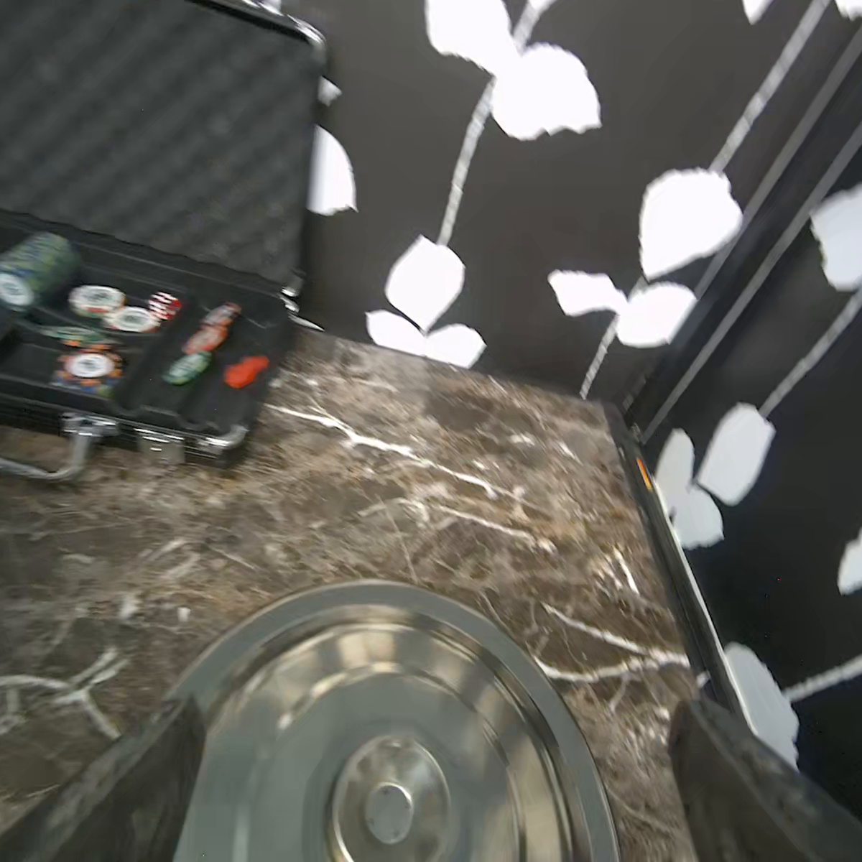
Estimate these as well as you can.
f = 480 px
* **fingertip advance needed to reach the lid near (382, 694):** 0.135 m
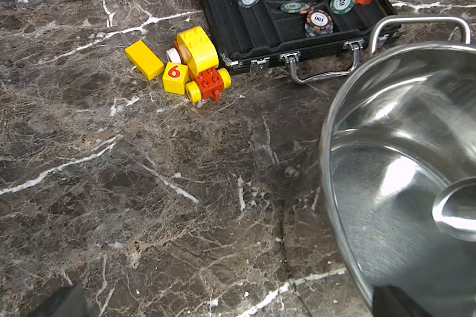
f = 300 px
* **fingertip advance needed to reach the yellow block near (175, 78):** 0.329 m
